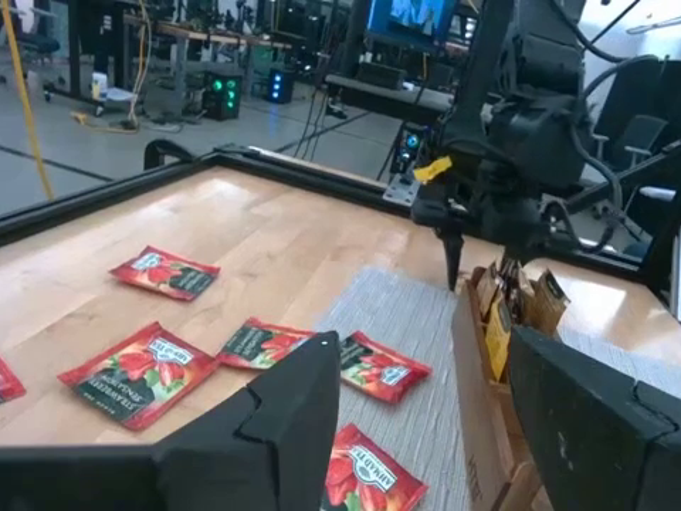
<question>How far from the camera would you say the point at (273, 156) is?
A. 30.9 inches B. 16.9 inches</question>
<answer>A.</answer>
<question>How far from the camera would you say the point at (36, 54) is?
A. 145.1 inches B. 209.6 inches</question>
<answer>A.</answer>
<question>How far from the camera would you say the point at (78, 442) is?
A. 5.5 inches B. 9.9 inches</question>
<answer>B.</answer>
<question>How far from the camera would you say the point at (173, 87) is?
A. 265.2 inches B. 139.7 inches C. 503.4 inches D. 955.7 inches</question>
<answer>B.</answer>
<question>How far from the camera would you say the point at (541, 454) is?
A. 9.3 inches B. 3.3 inches C. 15.5 inches D. 5.6 inches</question>
<answer>B.</answer>
<question>How far from the camera would you say the point at (372, 335) is?
A. 15.5 inches B. 96.4 inches C. 52.4 inches D. 28.5 inches</question>
<answer>A.</answer>
<question>How much is the distance from the point at (372, 335) to the point at (173, 87)?
A. 306.9 inches B. 143.7 inches</question>
<answer>B.</answer>
